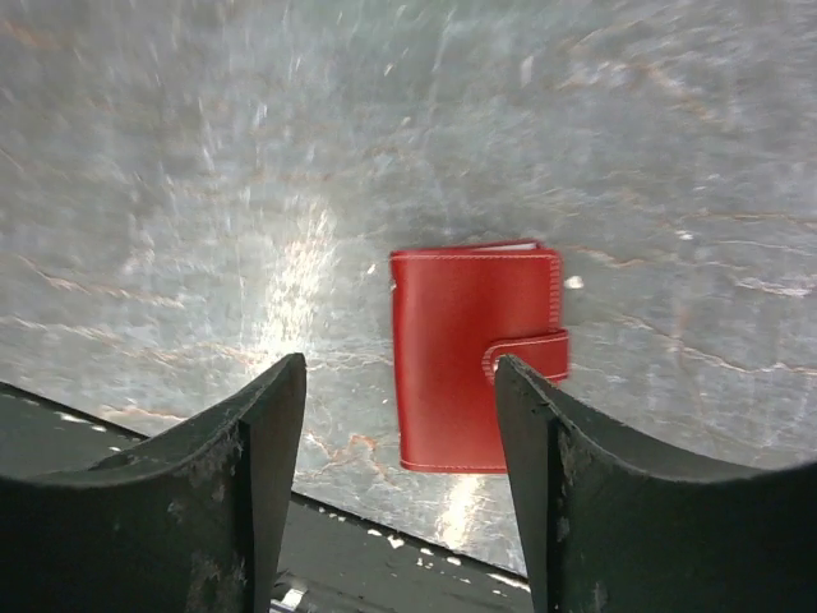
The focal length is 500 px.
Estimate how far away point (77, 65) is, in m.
0.26
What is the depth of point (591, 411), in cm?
10.0
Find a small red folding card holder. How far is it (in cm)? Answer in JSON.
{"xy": [472, 305], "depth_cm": 23.1}
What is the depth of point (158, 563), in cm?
6.3
